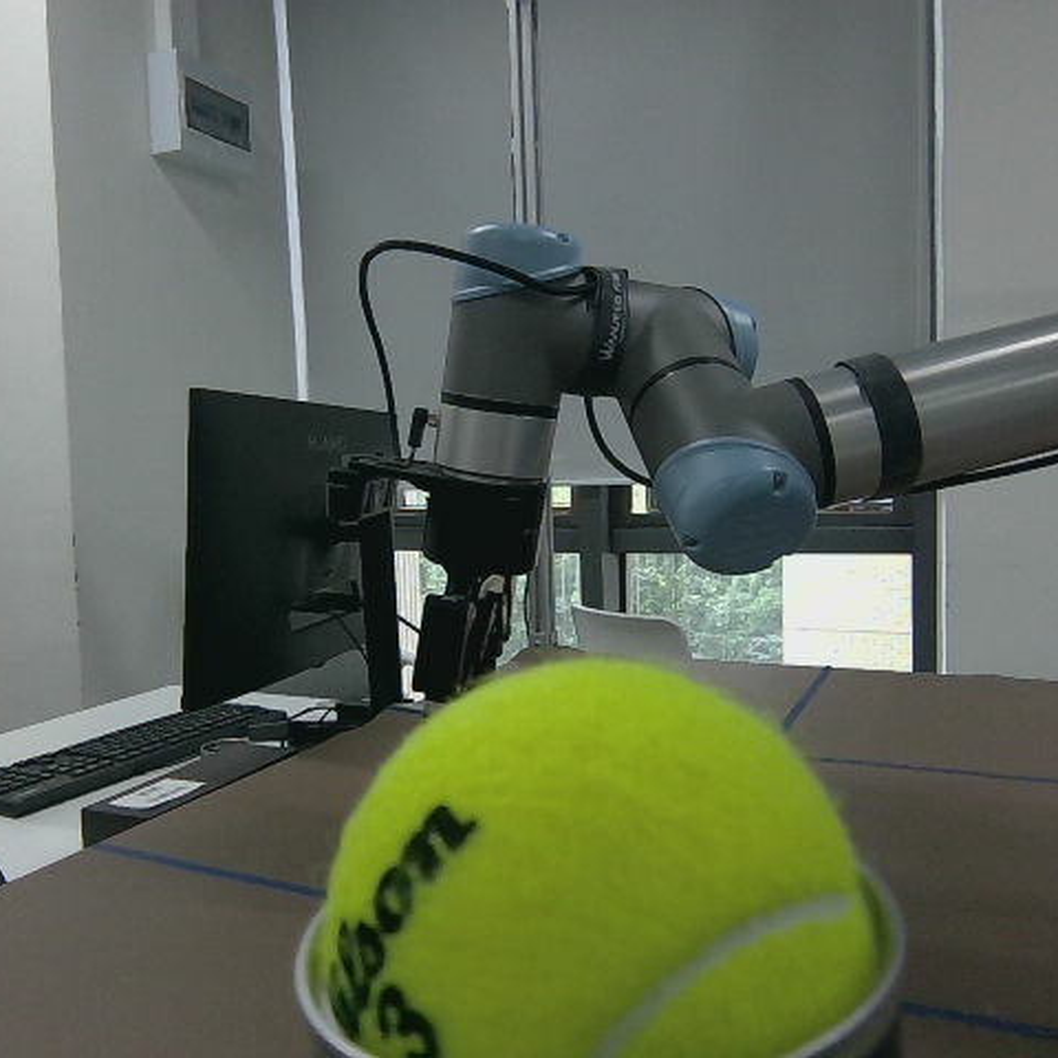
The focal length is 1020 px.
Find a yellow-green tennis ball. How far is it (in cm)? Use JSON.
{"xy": [598, 860], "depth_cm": 14.7}
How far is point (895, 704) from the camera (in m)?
1.075
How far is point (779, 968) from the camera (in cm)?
14.8
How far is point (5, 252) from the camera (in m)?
2.215
